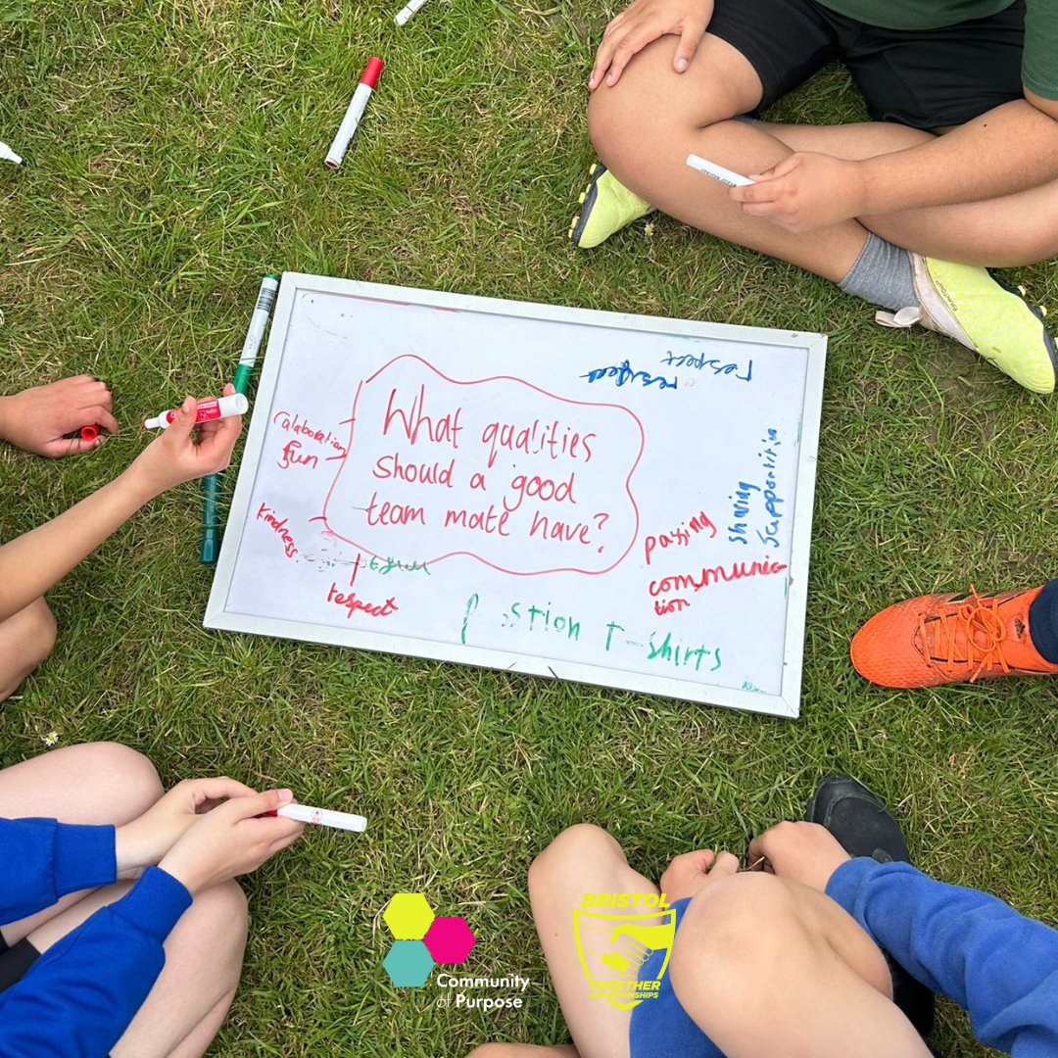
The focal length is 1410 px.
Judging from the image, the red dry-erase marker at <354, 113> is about 0.4 ft long.
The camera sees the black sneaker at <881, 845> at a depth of 4.1 ft.
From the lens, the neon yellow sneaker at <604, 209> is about 4.4 ft away.
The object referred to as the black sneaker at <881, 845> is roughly 0.8 ft long.
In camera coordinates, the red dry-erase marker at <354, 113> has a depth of 4.6 ft.
